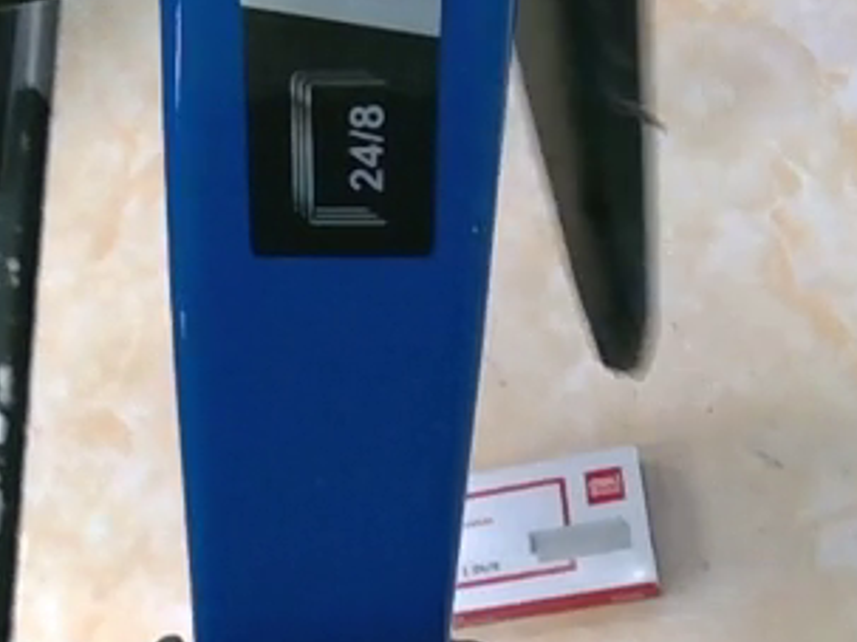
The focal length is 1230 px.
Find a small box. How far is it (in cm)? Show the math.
Position in the image: (558, 533)
Edges: (535, 464), (560, 612)
Size in pixels = sqrt((560 - 535)^2 + (612 - 464)^2) = 150 px
Physical size ≈ 4.1 cm
Distance = focal length * physical size / size in pixels = 1230 * 4.1 / 150 = 33.6 cm
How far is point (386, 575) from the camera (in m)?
0.11
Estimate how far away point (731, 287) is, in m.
0.34
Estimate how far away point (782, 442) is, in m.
0.32
